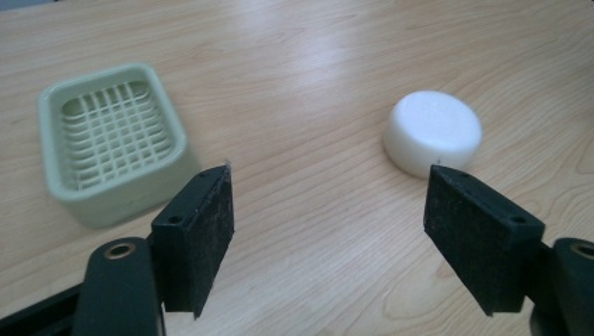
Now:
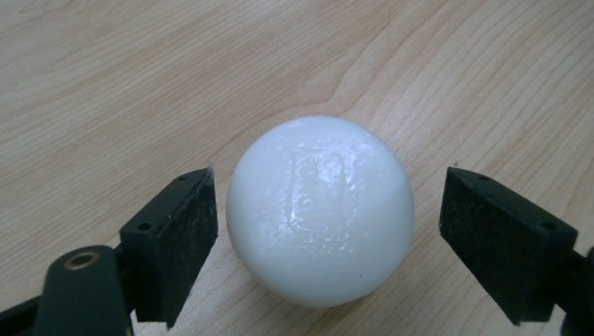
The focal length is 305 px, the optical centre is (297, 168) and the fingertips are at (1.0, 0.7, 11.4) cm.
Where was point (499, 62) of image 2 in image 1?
[519, 102]
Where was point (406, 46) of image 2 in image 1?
[467, 87]
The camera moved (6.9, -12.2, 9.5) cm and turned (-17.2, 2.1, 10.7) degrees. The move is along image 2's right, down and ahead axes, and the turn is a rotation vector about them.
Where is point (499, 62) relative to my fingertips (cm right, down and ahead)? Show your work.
In image 1: (519, 102)
Lens distortion: small
With the camera's turn undone = (519, 102) rotated by (17.2, -2.1, -10.7) degrees = (506, -47)
Parallax in y = -47 - 62 = -109 px
Pixels from centre = -47 - 168 = -215 px
Depth = (focal length * move down - pixels from centre * move ahead) / parallax = (305 * (-12.2) - (-215) * 9.5) / (-109) = (-3721 - (-2042.5)) / (-109) = -1678.5 / (-109) = 15.4 cm
Right of the camera = (x - centre x) * depth / focal length = (499 - 297) * 15.4 / 305 = 10.2 cm
Down from the camera = (y - centre y) * depth / focal length = (62 - 168) * 15.4 / 305 = -5.4 cm
From the fingertips = (right, down, depth) - fingertips = (10.2, -5.4, 15.4) - (1.0, 0.7, 11.4) = (9.2, -6.1, 4.0) cm
Between the fingers? no
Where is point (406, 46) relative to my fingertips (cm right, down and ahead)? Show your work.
In image 1: (467, 87)
Lens distortion: small
With the camera's turn undone = (467, 87) rotated by (17.2, -2.1, -10.7) degrees = (448, -55)
Parallax in y = -55 - 46 = -101 px
Pixels from centre = -55 - 168 = -223 px
Depth = (focal length * move down - pixels from centre * move ahead) / parallax = (305 * (-12.2) - (-223) * 9.5) / (-101) = (-3721 - (-2118.5)) / (-101) = -1602.5 / (-101) = 15.9 cm
Right of the camera = (x - centre x) * depth / focal length = (406 - 297) * 15.9 / 305 = 5.7 cm
Down from the camera = (y - centre y) * depth / focal length = (46 - 168) * 15.9 / 305 = -6.4 cm
From the fingertips = (right, down, depth) - fingertips = (5.7, -6.4, 15.9) - (1.0, 0.7, 11.4) = (4.7, -7.1, 4.5) cm
Between the fingers? no
